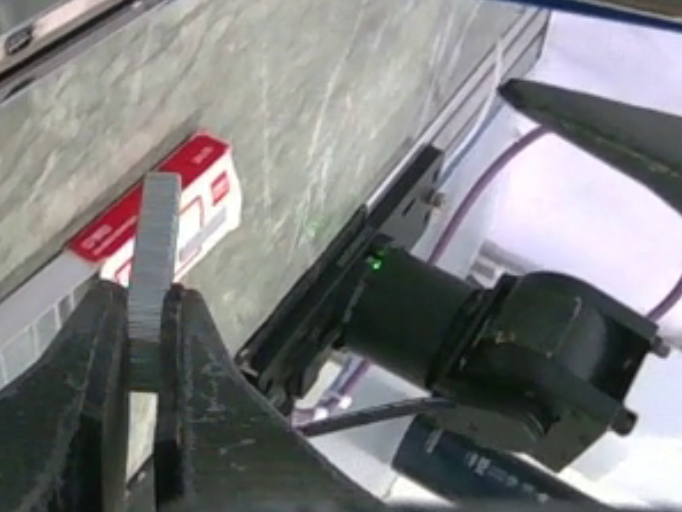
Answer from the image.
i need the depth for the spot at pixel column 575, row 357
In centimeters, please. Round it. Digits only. 49
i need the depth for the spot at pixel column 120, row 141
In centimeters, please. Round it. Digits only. 29
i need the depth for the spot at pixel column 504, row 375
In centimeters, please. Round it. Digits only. 49
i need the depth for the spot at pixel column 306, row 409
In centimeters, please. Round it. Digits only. 60
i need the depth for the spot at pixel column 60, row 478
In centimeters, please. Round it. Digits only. 8
